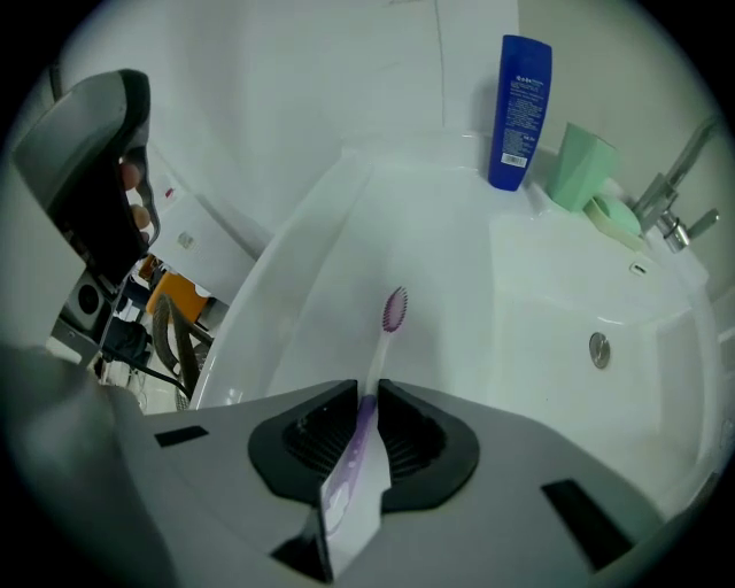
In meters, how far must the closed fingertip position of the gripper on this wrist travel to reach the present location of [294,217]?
0.178

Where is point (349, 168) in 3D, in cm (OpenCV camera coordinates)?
(-2.6, -19.0, 23.0)

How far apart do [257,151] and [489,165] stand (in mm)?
463

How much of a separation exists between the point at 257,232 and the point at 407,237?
70.8 cm

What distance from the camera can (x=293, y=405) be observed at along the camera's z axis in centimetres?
6.8

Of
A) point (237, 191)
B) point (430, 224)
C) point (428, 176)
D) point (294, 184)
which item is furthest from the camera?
point (237, 191)

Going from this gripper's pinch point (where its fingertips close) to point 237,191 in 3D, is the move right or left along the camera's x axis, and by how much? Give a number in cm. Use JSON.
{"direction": "left", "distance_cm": 42.1}

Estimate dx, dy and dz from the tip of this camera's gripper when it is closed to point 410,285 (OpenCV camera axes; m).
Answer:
(0.047, -0.060, 0.050)

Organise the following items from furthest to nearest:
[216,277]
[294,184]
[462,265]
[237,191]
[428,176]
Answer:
[216,277], [237,191], [294,184], [428,176], [462,265]

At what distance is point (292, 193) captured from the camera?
1.274ft

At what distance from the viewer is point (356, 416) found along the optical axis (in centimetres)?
9.8

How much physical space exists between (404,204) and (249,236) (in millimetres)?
786

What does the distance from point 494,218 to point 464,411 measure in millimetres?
194

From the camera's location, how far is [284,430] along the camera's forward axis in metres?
0.050

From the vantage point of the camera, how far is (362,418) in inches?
3.85

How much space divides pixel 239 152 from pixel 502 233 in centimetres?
57.1

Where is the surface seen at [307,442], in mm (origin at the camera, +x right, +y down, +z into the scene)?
(-26, 66, 60)

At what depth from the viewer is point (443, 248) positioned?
162mm

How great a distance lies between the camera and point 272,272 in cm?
17.1

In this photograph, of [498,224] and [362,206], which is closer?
[498,224]

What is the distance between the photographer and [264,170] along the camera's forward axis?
1.134ft

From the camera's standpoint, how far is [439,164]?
0.681 feet

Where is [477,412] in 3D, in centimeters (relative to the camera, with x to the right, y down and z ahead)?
(4.7, 5.1, 5.8)

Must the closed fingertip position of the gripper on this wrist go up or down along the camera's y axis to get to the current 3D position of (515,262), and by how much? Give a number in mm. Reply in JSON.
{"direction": "up", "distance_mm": 83}

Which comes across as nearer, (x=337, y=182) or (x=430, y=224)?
(x=430, y=224)

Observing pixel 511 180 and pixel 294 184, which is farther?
pixel 294 184

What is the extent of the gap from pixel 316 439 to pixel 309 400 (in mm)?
19
